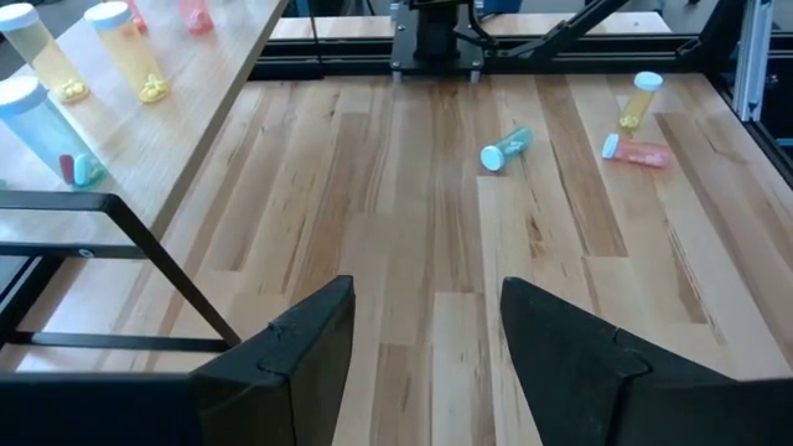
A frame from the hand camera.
Question: Distance between end-effector fingertips and the black frame rail at (47, 254) in cm? Leave out the unit.
Answer: 23.0

Question: Is the yellow bottle at (122, 45) less than 54 centimetres from the gripper's fingertips?
Answer: Yes

